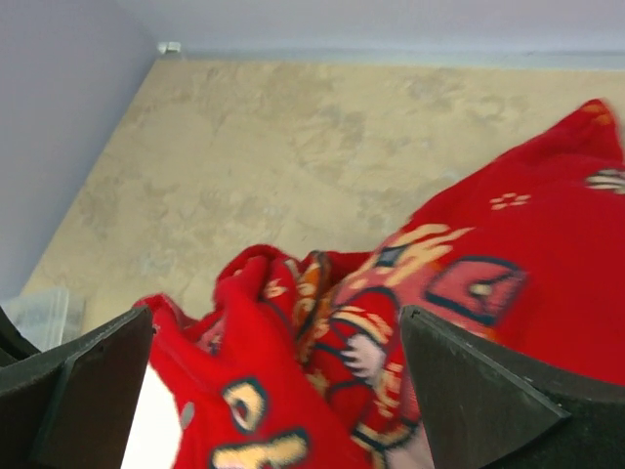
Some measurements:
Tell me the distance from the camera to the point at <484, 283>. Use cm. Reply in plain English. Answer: Roughly 22.4 cm.
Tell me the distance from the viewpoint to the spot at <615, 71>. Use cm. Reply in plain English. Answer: The spot at <615, 71> sits about 43.7 cm away.
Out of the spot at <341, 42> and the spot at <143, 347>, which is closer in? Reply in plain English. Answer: The spot at <143, 347> is in front.
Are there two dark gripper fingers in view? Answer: Yes, one on each side.
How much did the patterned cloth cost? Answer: The photo can't show its price.
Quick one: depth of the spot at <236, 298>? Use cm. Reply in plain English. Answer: The camera is 25.3 cm from the spot at <236, 298>.
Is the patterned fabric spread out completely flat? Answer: No, the fabric is bunched up and folded.
